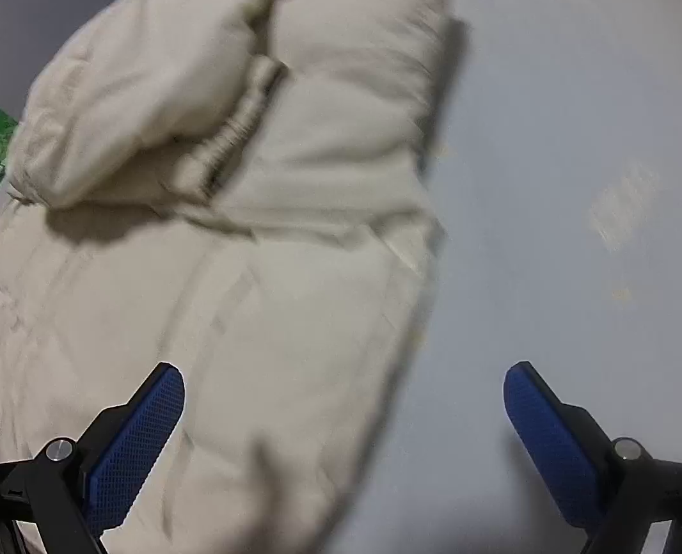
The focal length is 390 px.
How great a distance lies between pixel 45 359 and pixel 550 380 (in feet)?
1.012

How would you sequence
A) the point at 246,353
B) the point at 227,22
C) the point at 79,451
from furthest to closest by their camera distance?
the point at 227,22, the point at 246,353, the point at 79,451

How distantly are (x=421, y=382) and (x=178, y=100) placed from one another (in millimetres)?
220

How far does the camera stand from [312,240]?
195mm

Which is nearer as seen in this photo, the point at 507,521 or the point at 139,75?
the point at 507,521

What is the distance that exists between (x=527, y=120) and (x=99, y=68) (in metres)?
0.310

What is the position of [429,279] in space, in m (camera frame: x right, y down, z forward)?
(0.044, 0.002, 0.192)

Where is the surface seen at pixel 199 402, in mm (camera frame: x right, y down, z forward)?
(-68, 61, 175)

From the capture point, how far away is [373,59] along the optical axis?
0.202 m

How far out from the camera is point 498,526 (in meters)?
0.133

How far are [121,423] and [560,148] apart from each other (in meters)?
0.245

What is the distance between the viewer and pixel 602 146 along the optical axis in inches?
7.46

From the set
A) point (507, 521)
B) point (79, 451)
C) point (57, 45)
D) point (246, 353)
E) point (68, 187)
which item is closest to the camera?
point (79, 451)

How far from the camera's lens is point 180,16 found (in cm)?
21.5

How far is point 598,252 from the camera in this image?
0.553 ft

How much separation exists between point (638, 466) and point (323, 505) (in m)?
0.131

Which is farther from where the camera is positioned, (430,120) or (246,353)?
(430,120)

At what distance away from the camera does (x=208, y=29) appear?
21.1cm

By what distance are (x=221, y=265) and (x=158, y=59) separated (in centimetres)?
15.8

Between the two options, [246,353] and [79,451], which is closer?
[79,451]

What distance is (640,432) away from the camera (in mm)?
126

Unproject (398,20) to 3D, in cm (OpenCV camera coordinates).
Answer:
(3.6, -16.4, 21.1)

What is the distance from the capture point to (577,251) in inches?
6.81
